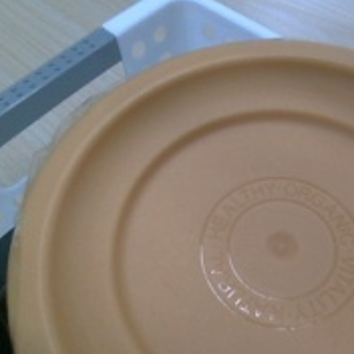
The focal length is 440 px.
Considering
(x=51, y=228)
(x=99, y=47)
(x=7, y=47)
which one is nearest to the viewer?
(x=51, y=228)

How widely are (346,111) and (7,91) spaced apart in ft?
0.50

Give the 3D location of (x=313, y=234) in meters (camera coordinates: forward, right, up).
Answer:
(0.070, 0.022, -0.009)

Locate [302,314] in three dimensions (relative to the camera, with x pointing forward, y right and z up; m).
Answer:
(0.064, 0.019, -0.021)

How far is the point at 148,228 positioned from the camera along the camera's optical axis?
7.2cm

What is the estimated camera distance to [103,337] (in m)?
0.06

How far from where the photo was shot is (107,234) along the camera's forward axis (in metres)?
0.07

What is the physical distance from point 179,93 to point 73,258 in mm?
34

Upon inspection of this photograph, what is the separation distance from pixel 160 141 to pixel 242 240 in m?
0.02

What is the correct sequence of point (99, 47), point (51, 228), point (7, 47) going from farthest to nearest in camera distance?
point (7, 47) > point (99, 47) > point (51, 228)

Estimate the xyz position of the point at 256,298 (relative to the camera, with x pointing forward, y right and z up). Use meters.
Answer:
(0.066, 0.012, -0.019)

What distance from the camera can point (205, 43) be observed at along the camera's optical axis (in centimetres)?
22.4

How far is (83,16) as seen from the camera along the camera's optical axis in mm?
336

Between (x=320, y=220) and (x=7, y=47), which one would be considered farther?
(x=7, y=47)

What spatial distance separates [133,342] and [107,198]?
2.3 centimetres

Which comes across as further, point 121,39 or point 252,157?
point 121,39

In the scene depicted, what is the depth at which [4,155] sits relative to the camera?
26.8cm

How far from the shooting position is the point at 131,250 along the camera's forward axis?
7.0 cm

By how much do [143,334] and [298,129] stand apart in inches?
1.72

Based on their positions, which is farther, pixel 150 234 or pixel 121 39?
pixel 121 39

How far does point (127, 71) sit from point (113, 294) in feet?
0.55

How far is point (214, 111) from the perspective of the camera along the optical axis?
0.08 meters

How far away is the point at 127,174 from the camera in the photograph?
75 millimetres
